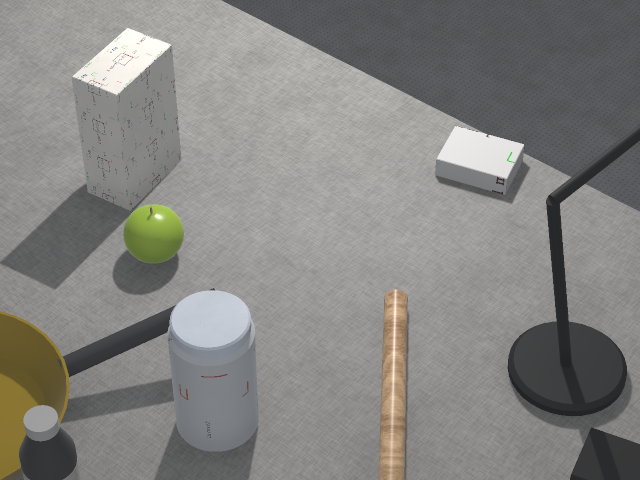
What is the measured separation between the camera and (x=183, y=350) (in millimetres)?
1437

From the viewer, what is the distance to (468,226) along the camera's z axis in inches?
69.17

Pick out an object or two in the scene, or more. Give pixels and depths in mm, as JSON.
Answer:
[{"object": "bottle", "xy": [47, 447], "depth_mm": 1373}, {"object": "box", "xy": [128, 118], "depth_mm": 1694}]

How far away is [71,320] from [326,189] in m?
0.339

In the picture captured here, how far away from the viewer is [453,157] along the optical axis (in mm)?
1800

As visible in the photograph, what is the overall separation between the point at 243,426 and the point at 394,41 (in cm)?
213.3

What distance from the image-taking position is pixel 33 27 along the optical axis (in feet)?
6.623

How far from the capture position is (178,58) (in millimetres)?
1973

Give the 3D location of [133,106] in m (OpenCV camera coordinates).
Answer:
(-0.202, -0.145, 1.694)

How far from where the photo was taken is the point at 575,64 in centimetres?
347.8

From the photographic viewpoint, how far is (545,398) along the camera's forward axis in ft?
5.108

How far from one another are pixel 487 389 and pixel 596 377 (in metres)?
0.110

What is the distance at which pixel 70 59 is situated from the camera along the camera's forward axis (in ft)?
6.468

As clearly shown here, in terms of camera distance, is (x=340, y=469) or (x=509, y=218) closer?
(x=340, y=469)

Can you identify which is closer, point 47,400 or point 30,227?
point 47,400

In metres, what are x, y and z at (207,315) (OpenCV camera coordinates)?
(-0.105, 0.070, 1.452)

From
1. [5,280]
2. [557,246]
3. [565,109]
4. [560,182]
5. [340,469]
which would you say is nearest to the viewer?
[557,246]

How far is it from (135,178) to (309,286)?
23.9 cm
